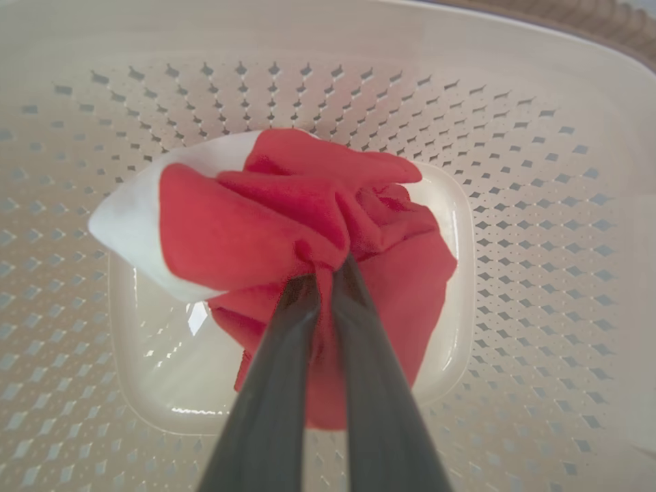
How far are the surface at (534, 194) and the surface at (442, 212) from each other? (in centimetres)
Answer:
The distance is about 7.6 cm.
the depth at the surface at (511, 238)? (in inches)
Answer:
Maybe 9.1 in.
